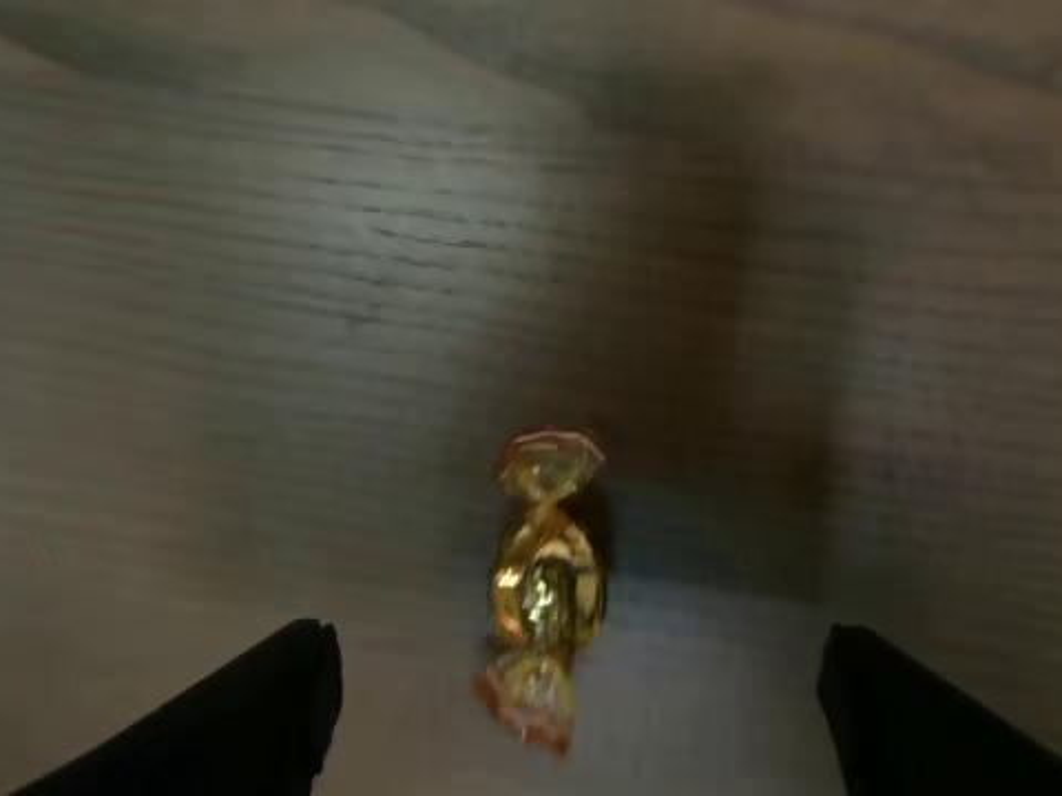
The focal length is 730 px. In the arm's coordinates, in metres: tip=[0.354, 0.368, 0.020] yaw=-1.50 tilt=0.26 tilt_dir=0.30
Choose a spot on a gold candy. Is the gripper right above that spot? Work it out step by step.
Gold candy: pixel (545, 602)
Spot straight below the gripper: (599, 569)
Gap right in the picture: about -0.008 m
Gap up in the picture: about -0.004 m
Picture right, in the arm's axes = (cos(yaw), sin(yaw)) = (cos(-1.50), sin(-1.50)) = (0.071, -0.997)
Picture up, in the arm's axes = (-sin(yaw), cos(yaw)) = (0.997, 0.071)
Move = gap right * picture right + gap up * picture up = -0.008 * (0.071, -0.997) + (-0.004) * (0.997, 0.071) = (-0.005, 0.008) m
Goal = tip + move = (0.354, 0.368) + (-0.005, 0.008) = (0.349, 0.376) m
Distance to move = sqrt((-0.005)^2 + 0.008^2) = 0.009 m
Lined up (within 0.02 m)? 0.009 < 0.02, so yes
